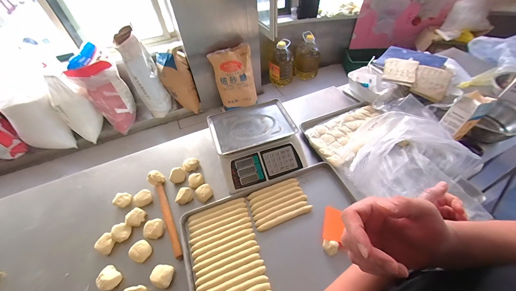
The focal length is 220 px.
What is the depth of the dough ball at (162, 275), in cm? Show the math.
Endpoints: (149, 276), (173, 276)
Real size: about 7.1 cm
Apparent size = 173 - 149 = 24 px
Depth = focal length * real size / apparent size = 220 * 7.1 / 24 = 65.1 cm
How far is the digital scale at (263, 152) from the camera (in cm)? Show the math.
Endpoints: (217, 153), (298, 131)
Real size: about 35.9 cm
Apparent size = sqrt((298 - 217)^2 + (153 - 131)^2) = 84 px
Depth = focal length * real size / apparent size = 220 * 35.9 / 84 = 94.0 cm
